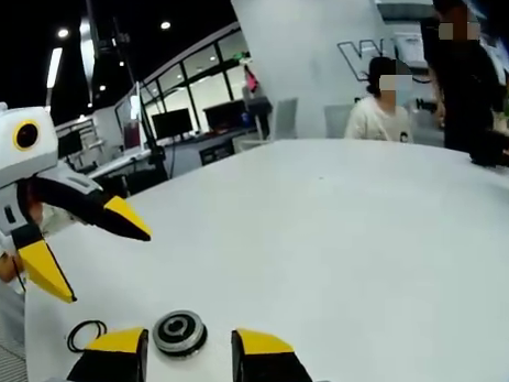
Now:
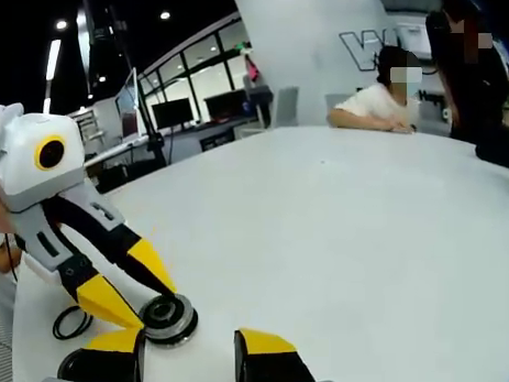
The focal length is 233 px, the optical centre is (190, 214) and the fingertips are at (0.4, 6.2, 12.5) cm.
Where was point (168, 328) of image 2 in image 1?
[181, 342]
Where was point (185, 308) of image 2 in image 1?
[196, 324]
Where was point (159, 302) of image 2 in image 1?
[173, 318]
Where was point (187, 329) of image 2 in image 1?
[198, 343]
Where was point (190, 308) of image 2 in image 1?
[200, 324]
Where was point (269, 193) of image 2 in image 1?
[270, 209]
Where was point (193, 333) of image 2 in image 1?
[203, 347]
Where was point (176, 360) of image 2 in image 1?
[187, 371]
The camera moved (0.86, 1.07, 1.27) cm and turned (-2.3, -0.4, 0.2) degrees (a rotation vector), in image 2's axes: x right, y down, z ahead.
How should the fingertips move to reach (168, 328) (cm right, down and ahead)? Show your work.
Same point in image 1: (181, 342)
Lens distortion: large, but it has little effect on this depth
Without the rotation = (181, 342) rotated by (2.3, 0.4, -0.2) degrees = (183, 330)
Shift in x = 183 - 168 = 15 px
Pixels from centre = 183 - 190 = -7 px
Depth = (focal length * move right - pixels from centre * move ahead) / shift = (233 * 0.86 - (-7) * 1.27) / 15 = (200.38 - (-8.89)) / 15 = 209.27 / 15 = 14.0 cm
Right of the camera: about -1.4 cm
Down from the camera: about 7.6 cm
From the fingertips = (right, down, depth) - fingertips = (-1.4, 7.6, 14.0) - (0.4, 6.2, 12.5) = (-1.8, 1.4, 1.5) cm
Would the fingertips close on that exact spot? maybe
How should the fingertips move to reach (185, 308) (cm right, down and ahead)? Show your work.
Same point in image 1: (196, 324)
Lens distortion: small
Without the rotation = (196, 324) rotated by (2.3, 0.4, -0.2) degrees = (198, 313)
Shift in x = 198 - 185 = 13 px
Pixels from centre = 198 - 190 = 8 px
Depth = (focal length * move right - pixels from centre * move ahead) / shift = (233 * 0.86 - 8 * 1.27) / 13 = (200.38 - 10.16) / 13 = 190.22 / 13 = 14.6 cm
Right of the camera: about -0.4 cm
Down from the camera: about 6.3 cm
From the fingertips = (right, down, depth) - fingertips = (-0.4, 6.3, 14.6) - (0.4, 6.2, 12.5) = (-0.8, 0.1, 2.1) cm
Would the fingertips close on that exact spot? no
